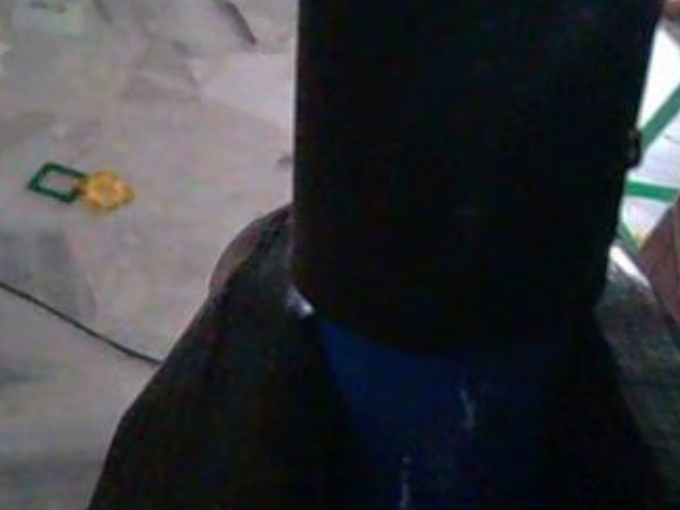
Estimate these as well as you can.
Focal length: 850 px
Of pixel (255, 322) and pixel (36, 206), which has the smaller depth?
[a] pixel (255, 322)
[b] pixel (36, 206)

a

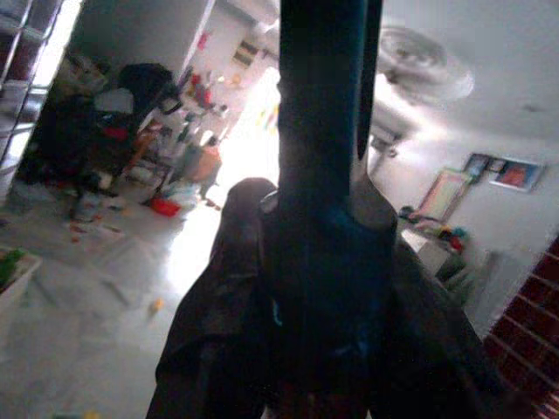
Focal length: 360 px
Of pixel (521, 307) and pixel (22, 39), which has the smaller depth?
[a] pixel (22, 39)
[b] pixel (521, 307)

a

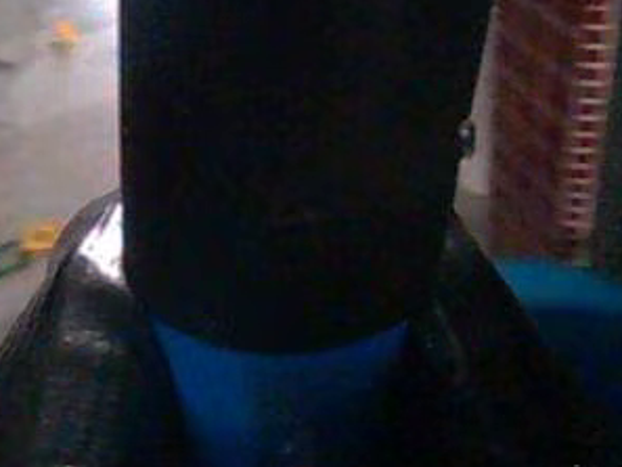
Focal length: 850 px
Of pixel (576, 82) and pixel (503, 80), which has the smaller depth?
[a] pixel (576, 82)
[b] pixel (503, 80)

a

